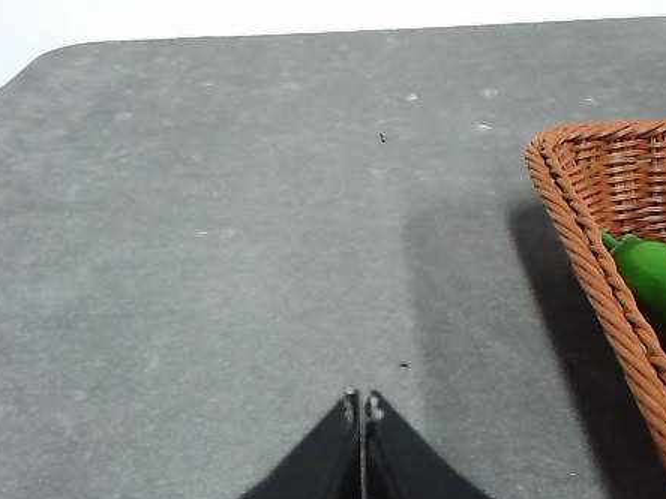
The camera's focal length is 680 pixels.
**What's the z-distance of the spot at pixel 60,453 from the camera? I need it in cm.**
Maybe 27.6 centimetres.

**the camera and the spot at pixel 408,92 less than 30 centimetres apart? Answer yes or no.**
no

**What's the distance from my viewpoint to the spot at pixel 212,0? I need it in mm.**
Its depth is about 724 millimetres.

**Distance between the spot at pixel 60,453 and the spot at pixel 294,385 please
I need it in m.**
I get 0.097 metres.

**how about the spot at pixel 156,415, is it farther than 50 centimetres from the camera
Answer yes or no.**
no

